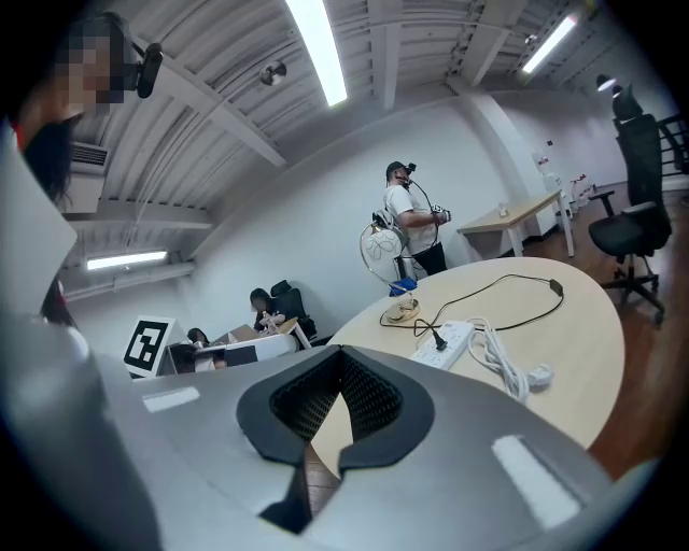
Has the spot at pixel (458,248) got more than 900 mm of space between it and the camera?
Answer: yes
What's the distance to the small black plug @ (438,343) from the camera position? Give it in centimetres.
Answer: 32.4 cm
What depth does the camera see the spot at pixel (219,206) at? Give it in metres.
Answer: 2.164 m
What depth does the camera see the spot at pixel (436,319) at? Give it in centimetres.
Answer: 48.2 cm
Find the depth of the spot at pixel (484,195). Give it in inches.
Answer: 64.3 in
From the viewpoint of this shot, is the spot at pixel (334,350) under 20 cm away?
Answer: yes
